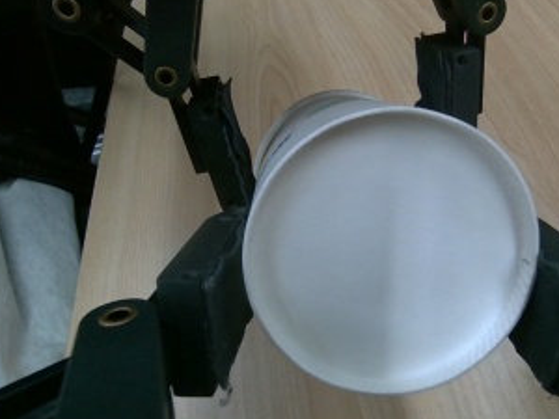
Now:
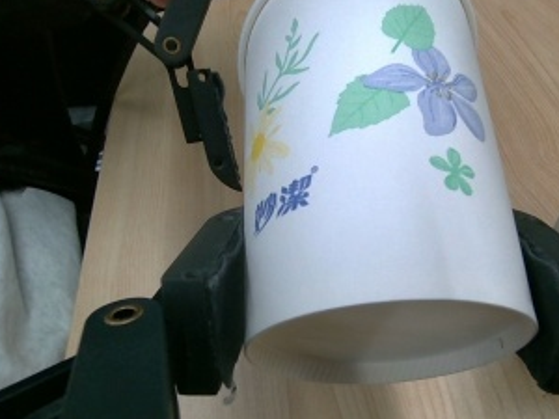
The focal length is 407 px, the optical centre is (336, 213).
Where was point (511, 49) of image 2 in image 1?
[555, 32]
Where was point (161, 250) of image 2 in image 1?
[167, 256]
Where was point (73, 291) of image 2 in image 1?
[71, 300]
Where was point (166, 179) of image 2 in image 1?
[172, 174]
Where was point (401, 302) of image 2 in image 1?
moved
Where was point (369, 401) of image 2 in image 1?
out of view
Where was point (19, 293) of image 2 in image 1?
[10, 303]
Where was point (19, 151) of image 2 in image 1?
[10, 139]
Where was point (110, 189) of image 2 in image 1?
[111, 183]
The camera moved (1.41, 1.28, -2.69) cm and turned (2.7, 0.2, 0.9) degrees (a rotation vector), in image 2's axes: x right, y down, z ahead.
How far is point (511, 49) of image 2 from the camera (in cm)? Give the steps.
Same point in image 1: (555, 32)
Lens distortion: small
With the camera's turn undone = (555, 32) rotated by (-2.7, -0.2, -0.9) degrees = (546, 52)
Disparity in x = 546 - 511 = 35 px
Pixels from centre = 546 - 336 = 210 px
Depth = (focal length * move right - pixels from centre * move ahead) / disparity = (407 * 1.41 - 210 * (-2.69)) / 35 = (573.87 - (-564.9)) / 35 = 1138.77 / 35 = 32.5 cm
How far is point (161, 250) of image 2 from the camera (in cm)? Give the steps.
Same point in image 1: (167, 256)
Lens distortion: small
With the camera's turn undone = (167, 256) rotated by (-2.7, -0.2, -0.9) degrees = (165, 278)
Disparity in y = 278 - 250 = 28 px
Pixels from centre = 278 - 213 = 65 px
Depth = (focal length * move down - pixels from centre * move ahead) / disparity = (407 * 1.28 - 65 * (-2.69)) / 28 = (520.96 - (-174.85)) / 28 = 695.81 / 28 = 24.9 cm
